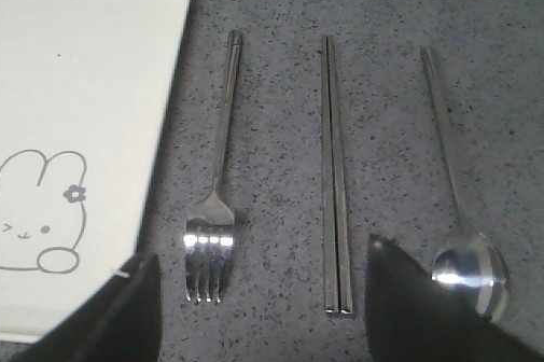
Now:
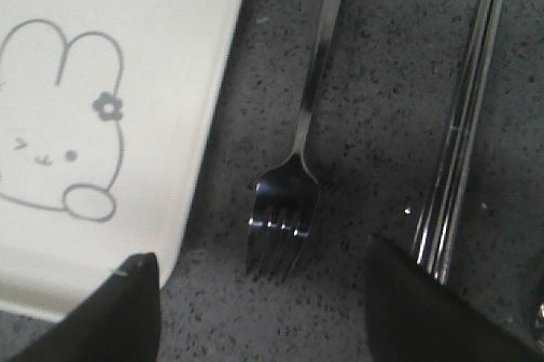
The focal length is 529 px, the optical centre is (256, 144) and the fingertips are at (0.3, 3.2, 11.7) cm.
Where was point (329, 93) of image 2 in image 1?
[236, 165]
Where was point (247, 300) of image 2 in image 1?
[191, 321]
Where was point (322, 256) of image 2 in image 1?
[250, 276]
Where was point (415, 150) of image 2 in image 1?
[305, 191]
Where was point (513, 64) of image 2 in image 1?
[357, 131]
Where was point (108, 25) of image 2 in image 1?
[76, 145]
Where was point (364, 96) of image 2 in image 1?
[261, 163]
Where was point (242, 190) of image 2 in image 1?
[180, 236]
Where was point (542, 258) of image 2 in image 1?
[424, 250]
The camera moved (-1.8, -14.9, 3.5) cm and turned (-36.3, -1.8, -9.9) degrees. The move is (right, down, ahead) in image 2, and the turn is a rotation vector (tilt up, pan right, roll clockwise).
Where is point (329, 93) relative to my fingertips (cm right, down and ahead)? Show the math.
In image 1: (236, 165)
Lens distortion: small
Corrected for the turn = (236, 165) rotated by (36.3, 1.8, 9.9) degrees = (281, -214)
Shift in y = -214 - 93 = -307 px
Pixels from centre = -214 - 144 = -358 px
Depth = (focal length × move down - pixels from centre × move ahead) / shift = (529 × (-14.9) - (-358) × 3.5) / (-307) = (-7882.1 - (-1253)) / (-307) = -6629.1 / (-307) = 21.6 cm
Right of the camera = (x - centre x) × depth / focal length = (329 - 256) × 21.6 / 529 = 3.0 cm
Down from the camera = (y - centre y) × depth / focal length = (93 - 144) × 21.6 / 529 = -2.1 cm
Offset = (right, down, depth) - fingertips = (3.0, -2.1, 21.6) - (0.3, 3.2, 11.7) = (2.7, -5.3, 9.9) cm
Between the fingers? no
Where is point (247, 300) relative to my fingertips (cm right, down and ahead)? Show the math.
In image 1: (191, 321)
Lens distortion: small
Corrected for the turn = (191, 321) rotated by (36.3, 1.8, 9.9) degrees = (209, -37)
Shift in y = -37 - 300 = -337 px
Pixels from centre = -37 - 144 = -181 px
Depth = (focal length × move down - pixels from centre × move ahead) / shift = (529 × (-14.9) - (-181) × 3.5) / (-337) = (-7882.1 - (-633.5)) / (-337) = -7248.6 / (-337) = 21.5 cm
Right of the camera = (x - centre x) × depth / focal length = (247 - 256) × 21.5 / 529 = -0.4 cm
Down from the camera = (y - centre y) × depth / focal length = (300 - 144) × 21.5 / 529 = 6.3 cm
Offset = (right, down, depth) - fingertips = (-0.4, 6.3, 21.5) - (0.3, 3.2, 11.7) = (-0.7, 3.1, 9.8) cm
Between the fingers? no
